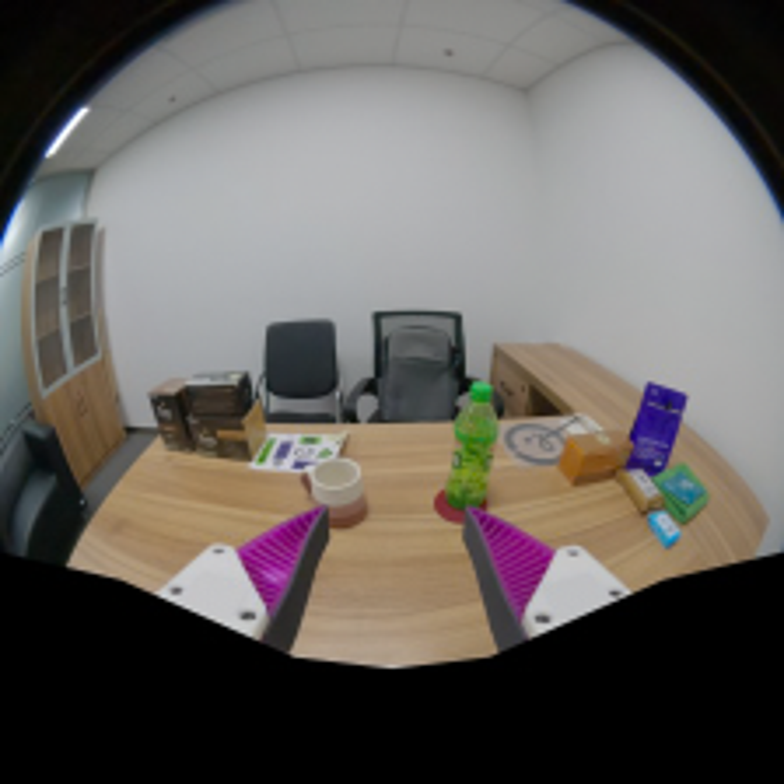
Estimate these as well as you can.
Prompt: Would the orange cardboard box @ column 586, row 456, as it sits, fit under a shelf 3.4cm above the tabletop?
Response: nope

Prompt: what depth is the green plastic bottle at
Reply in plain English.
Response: The depth is 39.8cm.

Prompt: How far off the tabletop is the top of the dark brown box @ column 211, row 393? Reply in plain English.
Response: It reaches 17.4cm.

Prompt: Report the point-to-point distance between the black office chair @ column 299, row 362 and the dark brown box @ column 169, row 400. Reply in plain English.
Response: roughly 98.1cm

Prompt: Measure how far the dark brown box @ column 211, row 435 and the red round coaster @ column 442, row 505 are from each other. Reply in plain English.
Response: It's about 46.8cm.

